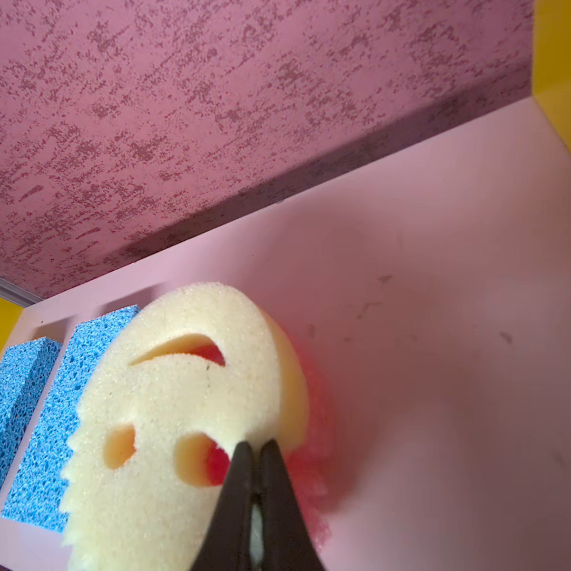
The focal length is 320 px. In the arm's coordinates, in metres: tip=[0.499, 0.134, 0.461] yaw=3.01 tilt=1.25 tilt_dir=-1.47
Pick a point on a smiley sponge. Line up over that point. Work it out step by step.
Smiley sponge: at (177, 395)
Where the gripper would land: (307, 483)
Error right in the image ~ -0.022 m
Error up in the image ~ 0.020 m
Image right, in the arm's axes = (cos(yaw), sin(yaw)) = (cos(3.01), sin(3.01)) = (-0.991, 0.131)
Image up, in the arm's axes = (-sin(yaw), cos(yaw)) = (-0.131, -0.991)
Move = error right * image right + error up * image up = -0.022 * (-0.991, 0.131) + 0.020 * (-0.131, -0.991) = (0.019, -0.023) m
Target = tip + move = (0.499, 0.134) + (0.019, -0.023) = (0.518, 0.111) m
Length of the move = sqrt(0.019**2 + (-0.023)**2) = 0.030 m
Lined up before the move (within 0.02 m)? 0.030 >= 0.02, so no
